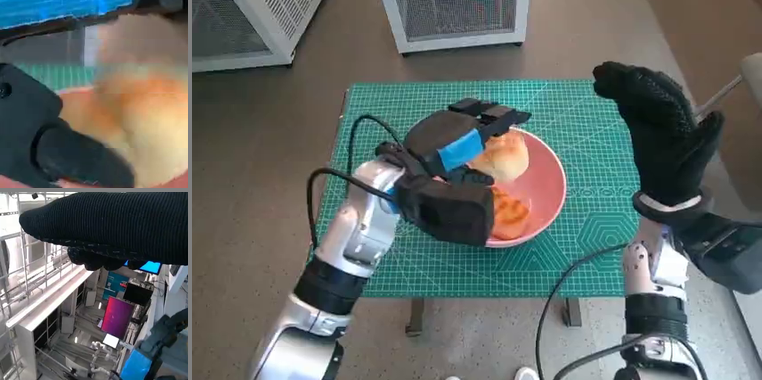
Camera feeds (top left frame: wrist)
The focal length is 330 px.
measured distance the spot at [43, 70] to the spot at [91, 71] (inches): 2.5
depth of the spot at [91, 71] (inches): 18.1
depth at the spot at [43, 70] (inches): 17.9
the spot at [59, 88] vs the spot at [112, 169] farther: spot at [59, 88]
